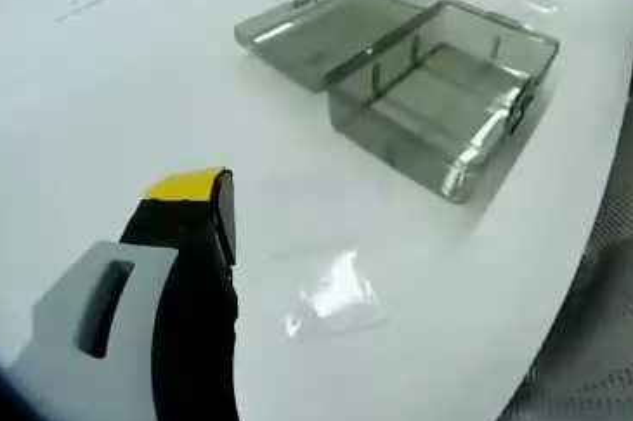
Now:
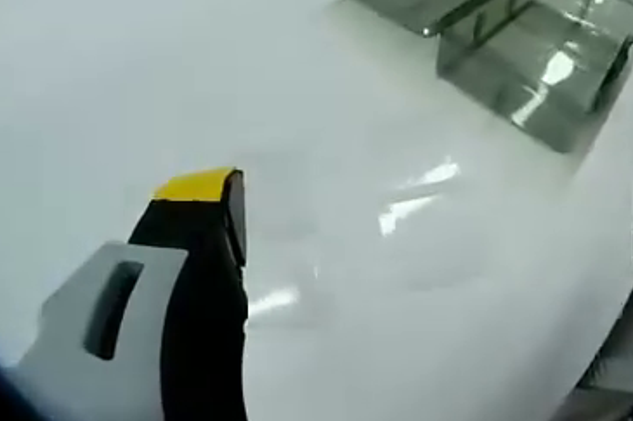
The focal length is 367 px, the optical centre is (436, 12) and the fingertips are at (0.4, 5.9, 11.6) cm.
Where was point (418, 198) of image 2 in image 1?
[317, 253]
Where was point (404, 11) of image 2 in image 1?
[298, 66]
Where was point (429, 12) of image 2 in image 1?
[324, 66]
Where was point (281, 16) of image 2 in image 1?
[193, 73]
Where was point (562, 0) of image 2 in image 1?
[472, 42]
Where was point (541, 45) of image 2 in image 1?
[447, 91]
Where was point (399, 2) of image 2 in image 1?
[295, 57]
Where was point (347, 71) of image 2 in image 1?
[249, 127]
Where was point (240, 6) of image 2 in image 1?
[157, 63]
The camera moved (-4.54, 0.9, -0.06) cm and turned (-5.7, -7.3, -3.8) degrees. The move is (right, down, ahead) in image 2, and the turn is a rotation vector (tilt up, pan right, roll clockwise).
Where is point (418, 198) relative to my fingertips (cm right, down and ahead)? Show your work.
In image 1: (317, 253)
Lens distortion: too large to triangulate
Estimated depth ≈ 18.4 cm
Right of the camera ≈ -1.0 cm
Down from the camera ≈ 10.3 cm
Offset = (right, down, depth) - fingertips = (-1.0, 10.3, 18.4) - (0.4, 5.9, 11.6) = (-1.4, 4.4, 6.8) cm
Between the fingers? no
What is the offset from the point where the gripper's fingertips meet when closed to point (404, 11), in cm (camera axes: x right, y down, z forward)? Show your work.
In image 1: (298, 66)
Lens distortion: too large to triangulate
Estimated depth ≈ 26.9 cm
Right of the camera = (x - centre x) × depth / focal length = (404 - 436) × 26.9 / 367 = -2.3 cm
Down from the camera = (y - centre y) × depth / focal length = (11 - 12) × 26.9 / 367 = -0.1 cm
Offset = (right, down, depth) - fingertips = (-2.3, -0.1, 26.9) - (0.4, 5.9, 11.6) = (-2.7, -6.0, 15.3) cm
Between the fingers? no
